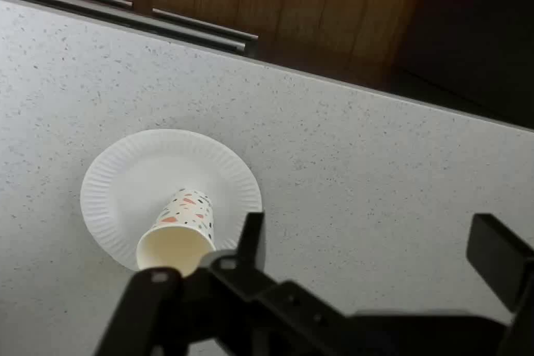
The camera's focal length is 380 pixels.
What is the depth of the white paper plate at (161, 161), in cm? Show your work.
Actual span ≈ 22.4 cm
Edge pixels: (82, 213), (253, 175)
Apparent span = √((253 − 82)² + (213 − 175)²) = 175 px
Depth = focal length × actual span / apparent span = 380 × 22.4 / 175 = 48.6 cm
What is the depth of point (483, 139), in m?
0.51
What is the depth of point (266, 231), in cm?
53.6
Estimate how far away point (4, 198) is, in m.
0.48
